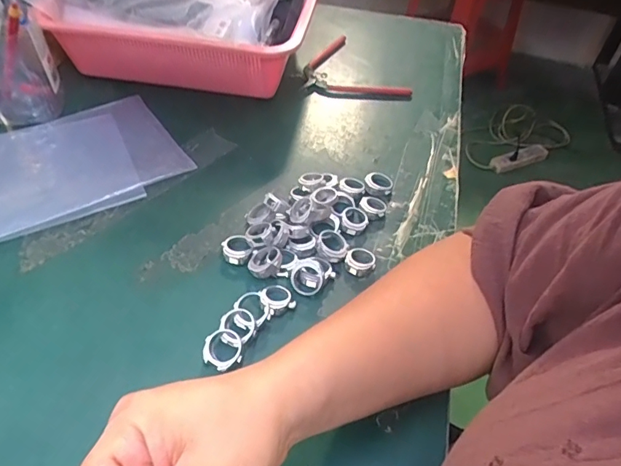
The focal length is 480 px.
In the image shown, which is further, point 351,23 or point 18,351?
point 351,23

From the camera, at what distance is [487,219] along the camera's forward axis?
317 millimetres

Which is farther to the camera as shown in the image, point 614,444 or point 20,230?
point 20,230

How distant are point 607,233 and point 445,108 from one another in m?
0.38

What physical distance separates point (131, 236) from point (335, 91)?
1.000ft

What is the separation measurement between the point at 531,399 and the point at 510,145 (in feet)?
5.71

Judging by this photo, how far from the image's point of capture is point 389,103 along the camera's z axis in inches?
22.54

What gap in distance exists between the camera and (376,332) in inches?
10.90

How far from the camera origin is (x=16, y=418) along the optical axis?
0.31 metres

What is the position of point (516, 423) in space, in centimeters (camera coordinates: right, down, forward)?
(9.3, 8.6, 21.5)

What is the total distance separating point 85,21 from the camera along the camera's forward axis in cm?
50.4

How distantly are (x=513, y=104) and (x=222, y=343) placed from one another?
192.1cm

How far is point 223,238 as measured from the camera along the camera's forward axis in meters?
0.42

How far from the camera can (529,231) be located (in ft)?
0.96

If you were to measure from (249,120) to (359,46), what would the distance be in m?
0.21

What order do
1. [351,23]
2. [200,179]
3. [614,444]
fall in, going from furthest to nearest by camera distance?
[351,23], [200,179], [614,444]

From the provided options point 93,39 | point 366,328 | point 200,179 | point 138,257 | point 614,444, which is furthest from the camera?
point 93,39

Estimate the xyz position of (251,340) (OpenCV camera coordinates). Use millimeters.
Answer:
(-44, 81, 357)

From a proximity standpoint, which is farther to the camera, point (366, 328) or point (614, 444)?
point (366, 328)

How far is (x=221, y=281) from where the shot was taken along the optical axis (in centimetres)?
39.4

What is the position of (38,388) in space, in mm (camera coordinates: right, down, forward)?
(-186, 106, 325)

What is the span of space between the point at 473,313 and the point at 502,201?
0.265 ft

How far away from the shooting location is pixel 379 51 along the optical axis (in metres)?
0.64
